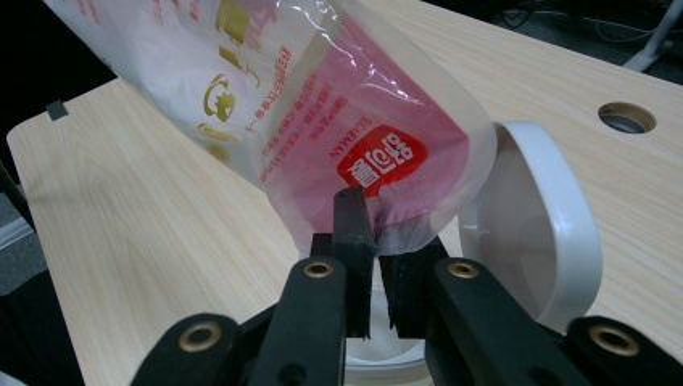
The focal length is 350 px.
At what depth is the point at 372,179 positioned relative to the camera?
10.3cm

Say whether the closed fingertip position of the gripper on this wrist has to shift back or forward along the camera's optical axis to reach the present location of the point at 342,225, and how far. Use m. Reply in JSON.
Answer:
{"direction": "back", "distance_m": 0.029}

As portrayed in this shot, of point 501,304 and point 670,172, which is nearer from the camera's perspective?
point 501,304

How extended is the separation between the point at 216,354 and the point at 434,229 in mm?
56

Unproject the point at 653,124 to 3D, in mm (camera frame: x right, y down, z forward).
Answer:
(312, -68, 348)

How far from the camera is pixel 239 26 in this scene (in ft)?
0.35

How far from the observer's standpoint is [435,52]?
0.46 metres

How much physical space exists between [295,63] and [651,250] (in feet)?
1.02

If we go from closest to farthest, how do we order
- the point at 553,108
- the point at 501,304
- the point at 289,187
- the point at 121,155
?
the point at 501,304
the point at 289,187
the point at 553,108
the point at 121,155

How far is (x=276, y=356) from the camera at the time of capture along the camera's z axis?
0.05 meters

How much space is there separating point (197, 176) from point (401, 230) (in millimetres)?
329

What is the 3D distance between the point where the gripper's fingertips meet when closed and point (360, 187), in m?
0.01

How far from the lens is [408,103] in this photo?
91 mm

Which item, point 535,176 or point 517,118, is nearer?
point 535,176

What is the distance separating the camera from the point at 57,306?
1.226ft

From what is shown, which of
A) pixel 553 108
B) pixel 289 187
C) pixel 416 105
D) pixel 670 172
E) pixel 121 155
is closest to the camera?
pixel 416 105

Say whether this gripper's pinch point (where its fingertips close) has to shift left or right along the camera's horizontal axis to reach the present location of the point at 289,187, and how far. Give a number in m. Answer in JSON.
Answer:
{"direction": "left", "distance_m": 0.027}

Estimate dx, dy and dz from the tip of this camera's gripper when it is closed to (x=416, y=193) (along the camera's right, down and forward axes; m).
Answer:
(0.011, -0.006, -0.019)

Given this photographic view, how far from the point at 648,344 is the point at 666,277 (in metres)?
0.28

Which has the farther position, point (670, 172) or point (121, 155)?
point (121, 155)

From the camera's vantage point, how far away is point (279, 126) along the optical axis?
4.56 inches

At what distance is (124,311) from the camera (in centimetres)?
28.4

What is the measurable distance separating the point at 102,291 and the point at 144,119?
23.4 cm

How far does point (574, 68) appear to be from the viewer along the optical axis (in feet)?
1.34

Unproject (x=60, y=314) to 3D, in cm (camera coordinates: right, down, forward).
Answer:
(-29.6, 12.9, 36.7)

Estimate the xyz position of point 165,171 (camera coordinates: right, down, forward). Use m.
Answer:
(-0.192, -0.023, 0.381)

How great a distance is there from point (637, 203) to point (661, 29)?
142.2 centimetres
